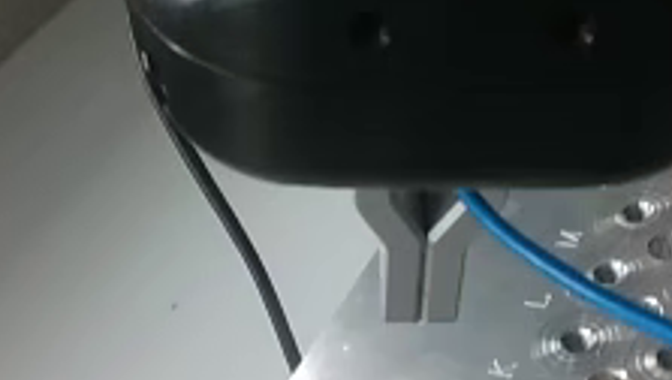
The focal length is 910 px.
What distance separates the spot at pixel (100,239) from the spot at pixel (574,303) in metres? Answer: It comes to 1.49 m.
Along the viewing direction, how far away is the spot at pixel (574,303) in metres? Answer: 0.20 m.
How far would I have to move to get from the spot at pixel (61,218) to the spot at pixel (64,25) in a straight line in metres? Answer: approx 0.99 m
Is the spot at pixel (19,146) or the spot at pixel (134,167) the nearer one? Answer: Closer: the spot at pixel (134,167)
